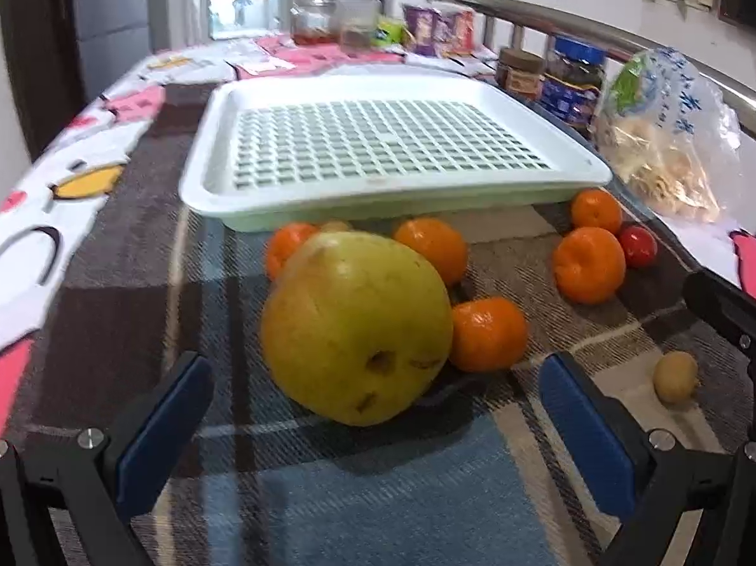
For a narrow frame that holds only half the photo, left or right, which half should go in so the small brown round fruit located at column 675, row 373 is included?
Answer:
right
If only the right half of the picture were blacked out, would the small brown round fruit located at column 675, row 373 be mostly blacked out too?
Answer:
yes
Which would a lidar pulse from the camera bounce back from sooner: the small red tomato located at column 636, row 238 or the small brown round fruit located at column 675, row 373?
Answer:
the small brown round fruit
